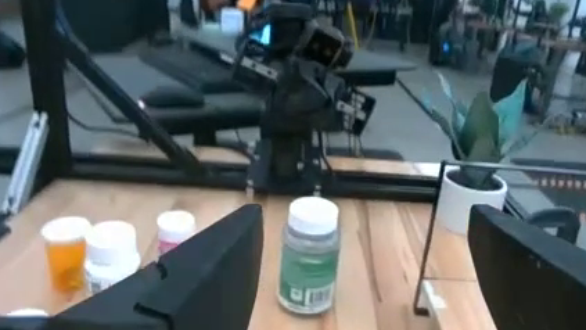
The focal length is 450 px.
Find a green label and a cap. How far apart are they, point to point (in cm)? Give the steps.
Green label: pixel (306, 268), depth ≈ 44.6 cm
Cap: pixel (312, 211), depth ≈ 45.1 cm
Gap in the image plane ≈ 5.6 cm
Depth gap = 45.1 − 44.6 = 0.5 cm
Distance = √(gap in the image plane² + depth gap²) = √(5.6² + 0.5²) = 5.6 cm
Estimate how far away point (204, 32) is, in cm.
137.8
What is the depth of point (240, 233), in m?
0.086
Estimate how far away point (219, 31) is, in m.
1.402
